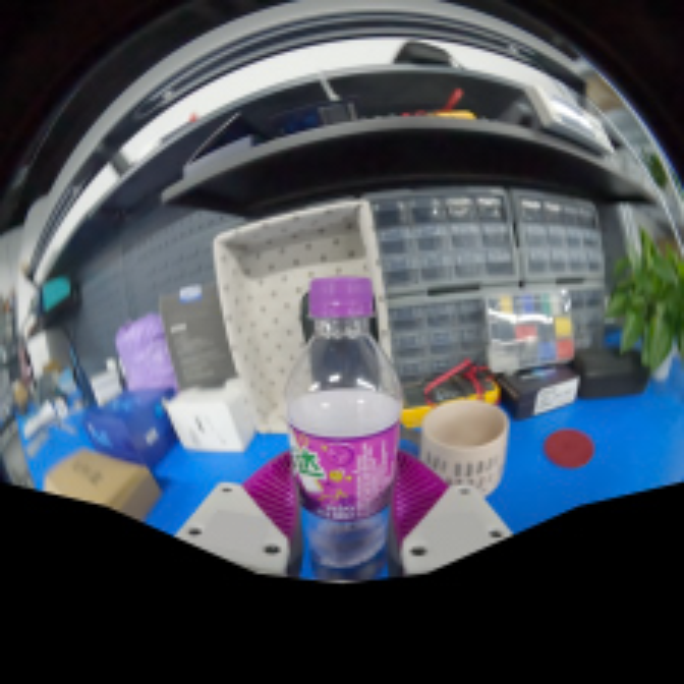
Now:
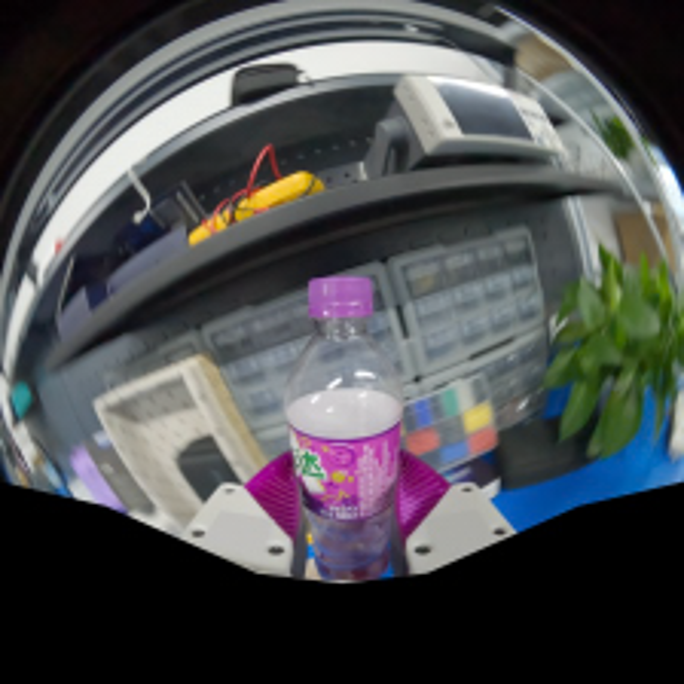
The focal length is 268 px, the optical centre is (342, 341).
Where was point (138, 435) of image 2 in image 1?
[246, 288]
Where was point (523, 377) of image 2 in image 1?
[588, 318]
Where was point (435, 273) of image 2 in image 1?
[538, 208]
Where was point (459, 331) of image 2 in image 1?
[550, 256]
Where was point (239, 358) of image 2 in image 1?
[391, 227]
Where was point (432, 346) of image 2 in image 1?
[533, 260]
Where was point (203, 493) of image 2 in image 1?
hidden
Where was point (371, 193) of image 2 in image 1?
[519, 133]
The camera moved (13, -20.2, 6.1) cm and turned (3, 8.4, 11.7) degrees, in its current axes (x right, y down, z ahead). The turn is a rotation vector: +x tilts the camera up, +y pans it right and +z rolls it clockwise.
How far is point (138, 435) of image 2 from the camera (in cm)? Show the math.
Same point in image 1: (246, 288)
Lens distortion: too large to triangulate
Depth by eye ≈ 36.2 cm
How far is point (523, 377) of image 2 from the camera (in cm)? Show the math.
Same point in image 1: (588, 318)
Lens distortion: too large to triangulate
Depth by eye ≈ 41.9 cm
